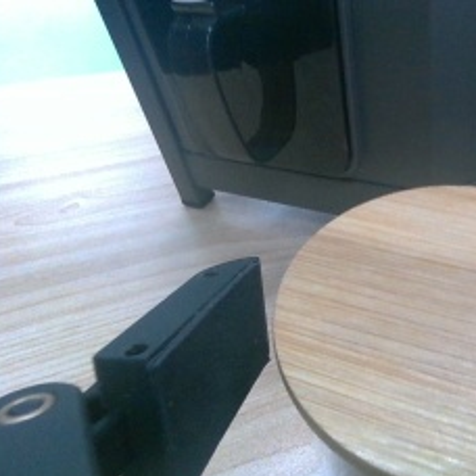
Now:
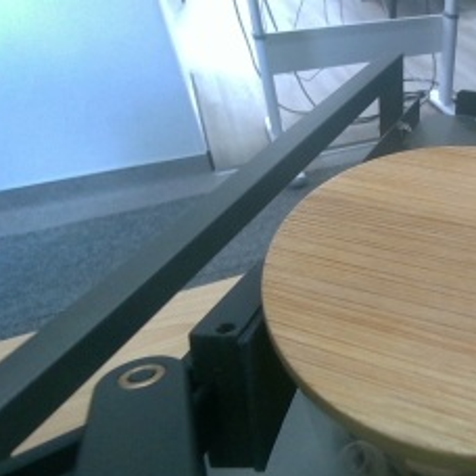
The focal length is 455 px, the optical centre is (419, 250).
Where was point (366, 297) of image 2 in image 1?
moved
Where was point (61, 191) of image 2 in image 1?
hidden
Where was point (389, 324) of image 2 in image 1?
moved
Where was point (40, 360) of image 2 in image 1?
out of view
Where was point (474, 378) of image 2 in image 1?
moved
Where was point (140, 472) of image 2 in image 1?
on the gripper
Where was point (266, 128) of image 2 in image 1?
hidden
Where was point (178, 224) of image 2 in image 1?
out of view
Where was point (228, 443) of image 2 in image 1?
on the gripper
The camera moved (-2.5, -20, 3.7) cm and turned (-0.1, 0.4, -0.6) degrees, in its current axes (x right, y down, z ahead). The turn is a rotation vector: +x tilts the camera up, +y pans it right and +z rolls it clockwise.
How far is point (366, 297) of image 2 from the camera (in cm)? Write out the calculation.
Same point in image 1: it moved, so can't triangulate
Depth by eye ≈ 5.7 cm
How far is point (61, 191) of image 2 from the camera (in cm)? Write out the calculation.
Same point in image 1: hidden, so can't triangulate
Depth by eye ≈ 141.0 cm
